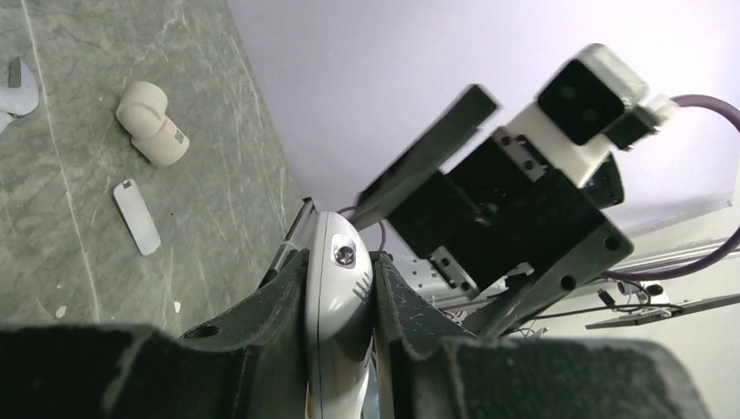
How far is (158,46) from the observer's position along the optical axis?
0.410m

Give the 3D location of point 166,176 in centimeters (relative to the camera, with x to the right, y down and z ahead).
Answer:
(-19.3, -3.2, 37.0)

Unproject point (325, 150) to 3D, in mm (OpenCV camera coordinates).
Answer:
(-86, -112, 753)

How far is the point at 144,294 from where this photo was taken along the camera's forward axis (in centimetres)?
30.6

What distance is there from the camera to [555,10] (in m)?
0.652

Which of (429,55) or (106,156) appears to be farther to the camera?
(429,55)

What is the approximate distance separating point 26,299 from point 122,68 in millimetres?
220

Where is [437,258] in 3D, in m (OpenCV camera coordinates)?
(0.044, 0.032, 0.257)

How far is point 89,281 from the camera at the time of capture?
260 mm

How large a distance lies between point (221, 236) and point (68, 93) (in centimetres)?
20.2

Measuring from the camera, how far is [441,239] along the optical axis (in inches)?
9.96

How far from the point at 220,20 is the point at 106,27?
10.89 inches

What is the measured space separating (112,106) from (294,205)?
1.308 ft

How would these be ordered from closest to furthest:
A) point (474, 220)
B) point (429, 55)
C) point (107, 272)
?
point (474, 220) → point (107, 272) → point (429, 55)

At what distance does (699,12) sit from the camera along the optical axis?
661mm

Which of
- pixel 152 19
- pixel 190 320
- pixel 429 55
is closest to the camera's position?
pixel 190 320

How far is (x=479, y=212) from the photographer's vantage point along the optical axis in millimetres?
248

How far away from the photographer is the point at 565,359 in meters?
0.033

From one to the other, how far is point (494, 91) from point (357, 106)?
0.247 m

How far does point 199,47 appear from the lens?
19.67 inches

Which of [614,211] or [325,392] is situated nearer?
[325,392]

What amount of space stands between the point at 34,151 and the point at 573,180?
1.097 ft

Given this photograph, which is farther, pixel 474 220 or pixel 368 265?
pixel 474 220
